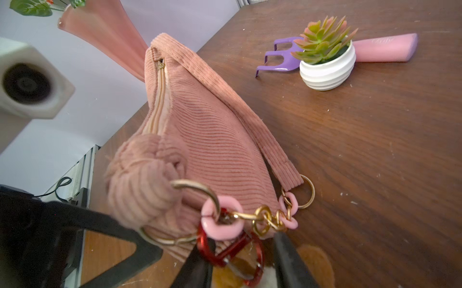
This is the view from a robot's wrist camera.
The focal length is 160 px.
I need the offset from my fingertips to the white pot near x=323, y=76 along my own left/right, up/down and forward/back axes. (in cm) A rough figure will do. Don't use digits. Ten centimetres to the right / seven centimetres up / sixteen centimetres forward
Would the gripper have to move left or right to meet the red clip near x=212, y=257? Left
